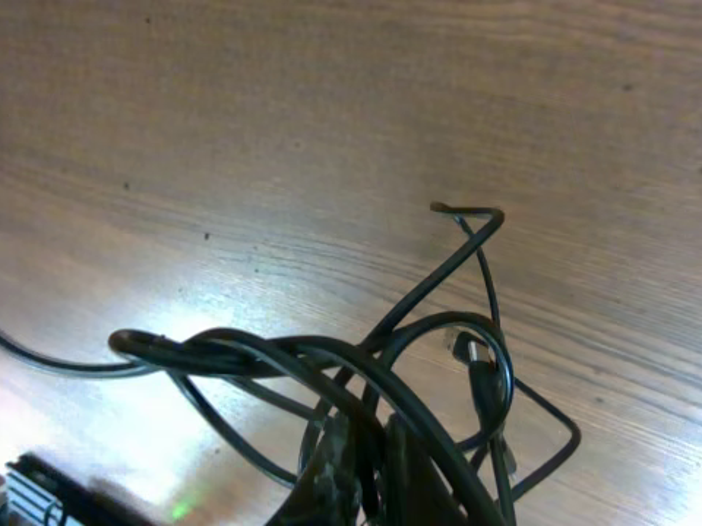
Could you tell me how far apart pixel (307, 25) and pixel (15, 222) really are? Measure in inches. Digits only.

14

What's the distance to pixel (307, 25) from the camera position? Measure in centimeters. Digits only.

28

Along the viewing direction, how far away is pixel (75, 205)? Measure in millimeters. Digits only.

423

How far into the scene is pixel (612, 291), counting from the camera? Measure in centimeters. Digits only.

24

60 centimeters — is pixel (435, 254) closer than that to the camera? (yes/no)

yes

